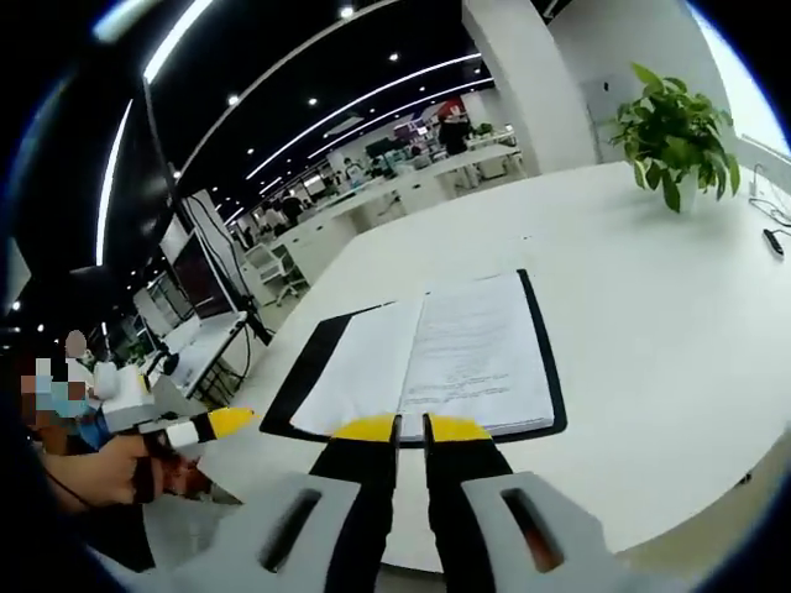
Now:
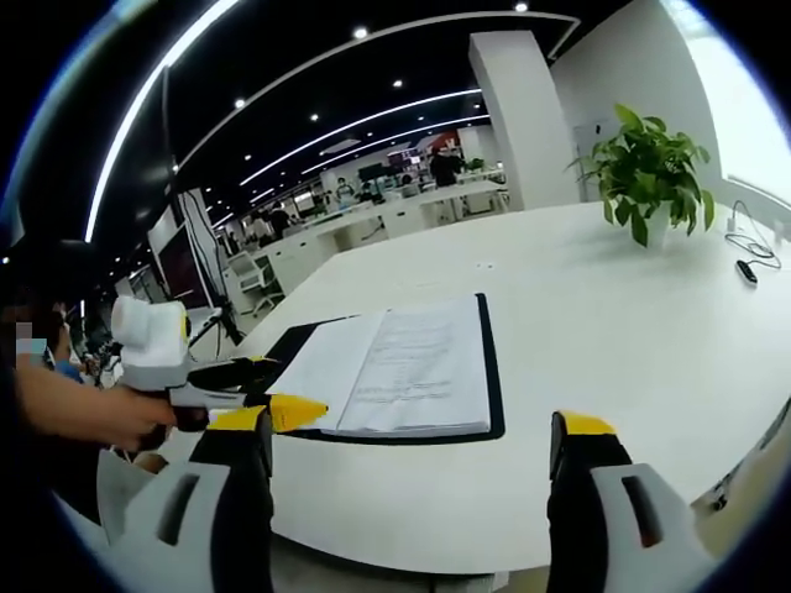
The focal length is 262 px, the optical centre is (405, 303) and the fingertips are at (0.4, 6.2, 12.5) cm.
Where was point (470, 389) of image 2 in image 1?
[529, 380]
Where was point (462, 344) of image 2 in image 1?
[514, 329]
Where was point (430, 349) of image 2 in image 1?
[480, 336]
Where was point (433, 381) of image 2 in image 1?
[489, 374]
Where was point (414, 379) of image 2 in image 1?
[468, 373]
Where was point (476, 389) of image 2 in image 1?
[536, 380]
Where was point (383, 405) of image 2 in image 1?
[439, 405]
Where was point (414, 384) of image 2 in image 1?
[469, 379]
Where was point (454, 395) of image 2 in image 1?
[513, 389]
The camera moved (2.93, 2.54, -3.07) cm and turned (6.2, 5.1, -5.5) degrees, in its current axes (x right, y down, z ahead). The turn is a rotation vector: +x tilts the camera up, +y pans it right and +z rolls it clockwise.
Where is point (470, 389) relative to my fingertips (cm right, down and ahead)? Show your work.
Same point in image 1: (529, 380)
Lens distortion: too large to triangulate
Depth by eye ≈ 28.9 cm
Right of the camera ≈ 7.6 cm
Down from the camera ≈ 10.0 cm
Offset = (right, down, depth) - fingertips = (7.6, 10.0, 28.9) - (0.4, 6.2, 12.5) = (7.2, 3.8, 16.4) cm
Between the fingers? no
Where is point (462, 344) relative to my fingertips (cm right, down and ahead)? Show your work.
Same point in image 1: (514, 329)
Lens distortion: too large to triangulate
Depth by eye ≈ 37.1 cm
Right of the camera ≈ 8.3 cm
Down from the camera ≈ 5.9 cm
Offset = (right, down, depth) - fingertips = (8.3, 5.9, 37.1) - (0.4, 6.2, 12.5) = (7.9, -0.3, 24.6) cm
Between the fingers? no
